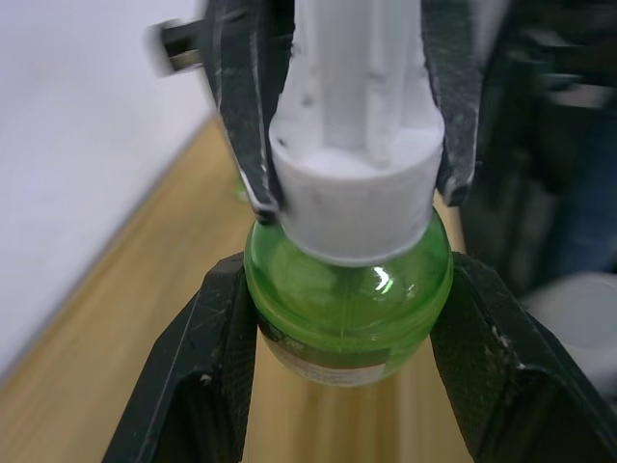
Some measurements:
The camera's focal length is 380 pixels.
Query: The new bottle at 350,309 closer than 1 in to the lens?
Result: No.
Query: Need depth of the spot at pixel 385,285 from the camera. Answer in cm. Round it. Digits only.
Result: 6
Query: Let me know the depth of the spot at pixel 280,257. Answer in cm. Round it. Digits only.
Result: 7
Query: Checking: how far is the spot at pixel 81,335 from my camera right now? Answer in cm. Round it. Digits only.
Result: 26
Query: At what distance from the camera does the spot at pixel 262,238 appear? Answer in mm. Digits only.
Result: 71
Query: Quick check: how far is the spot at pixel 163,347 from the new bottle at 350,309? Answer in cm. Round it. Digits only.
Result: 3
